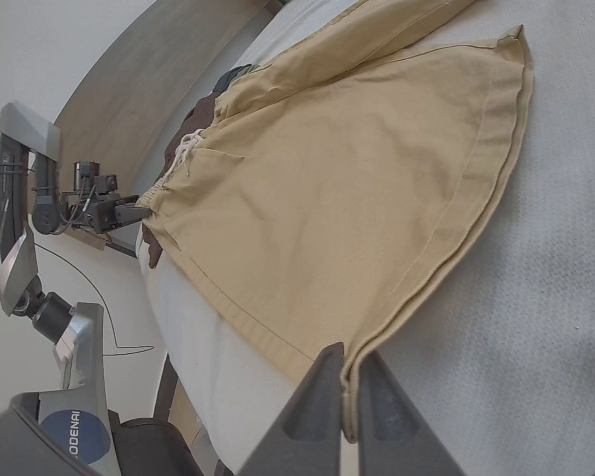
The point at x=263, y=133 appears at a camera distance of 10.9 inches.
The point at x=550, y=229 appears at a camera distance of 2.5 inches.
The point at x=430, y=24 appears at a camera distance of 5.8 inches.
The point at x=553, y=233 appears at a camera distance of 2.5 inches.
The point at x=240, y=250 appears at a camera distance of 8.3 inches.
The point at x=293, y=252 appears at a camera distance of 6.5 inches.
